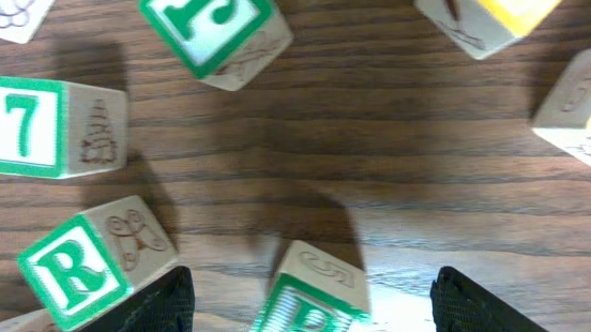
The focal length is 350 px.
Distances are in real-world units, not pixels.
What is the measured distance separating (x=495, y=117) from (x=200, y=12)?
0.330 feet

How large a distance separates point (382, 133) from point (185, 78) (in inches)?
2.97

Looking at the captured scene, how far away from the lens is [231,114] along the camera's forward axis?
0.13 metres

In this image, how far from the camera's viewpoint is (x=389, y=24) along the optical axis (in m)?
0.12

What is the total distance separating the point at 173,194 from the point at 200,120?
1.21 inches

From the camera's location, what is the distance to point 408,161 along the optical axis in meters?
0.12

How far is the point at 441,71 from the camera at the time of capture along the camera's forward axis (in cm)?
11.8

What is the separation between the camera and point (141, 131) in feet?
0.45

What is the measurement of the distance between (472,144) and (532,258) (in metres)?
0.05

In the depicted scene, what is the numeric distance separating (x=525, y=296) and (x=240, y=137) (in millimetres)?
119

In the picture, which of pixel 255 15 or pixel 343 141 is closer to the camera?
pixel 255 15

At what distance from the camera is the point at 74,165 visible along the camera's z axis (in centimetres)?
11.2

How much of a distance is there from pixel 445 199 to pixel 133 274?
10.8 centimetres

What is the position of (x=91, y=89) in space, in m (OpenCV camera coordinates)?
(-0.067, -0.025, 0.117)

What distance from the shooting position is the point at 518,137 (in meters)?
0.12

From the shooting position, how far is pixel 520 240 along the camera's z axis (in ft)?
0.39

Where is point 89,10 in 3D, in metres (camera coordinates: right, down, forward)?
(-0.078, -0.059, 0.134)

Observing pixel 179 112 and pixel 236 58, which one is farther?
pixel 179 112

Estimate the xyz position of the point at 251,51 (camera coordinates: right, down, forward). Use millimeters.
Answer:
(-13, -34, 105)

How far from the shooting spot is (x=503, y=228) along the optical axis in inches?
4.72

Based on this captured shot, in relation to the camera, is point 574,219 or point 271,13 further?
point 574,219
